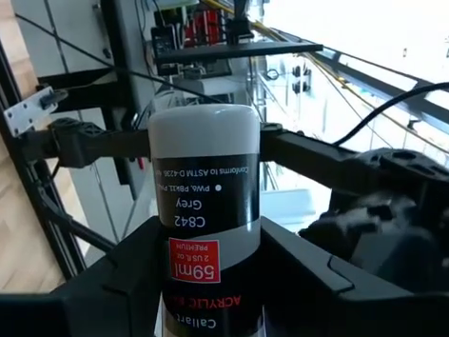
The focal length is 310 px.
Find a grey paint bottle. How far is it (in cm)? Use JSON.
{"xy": [204, 134], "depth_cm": 7.9}
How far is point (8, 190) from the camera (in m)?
0.556
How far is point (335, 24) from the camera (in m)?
3.420
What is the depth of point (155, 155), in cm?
8.7
